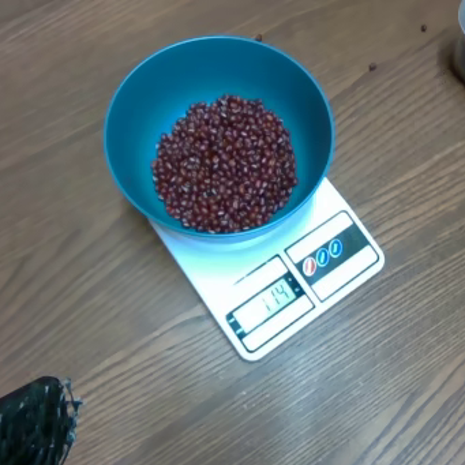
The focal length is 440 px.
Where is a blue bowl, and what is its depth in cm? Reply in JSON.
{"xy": [203, 68], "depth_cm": 36.6}
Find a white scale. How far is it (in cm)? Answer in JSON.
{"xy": [270, 280], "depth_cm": 37.5}
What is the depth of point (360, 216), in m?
0.420
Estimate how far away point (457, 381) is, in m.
0.379
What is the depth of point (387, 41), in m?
0.487
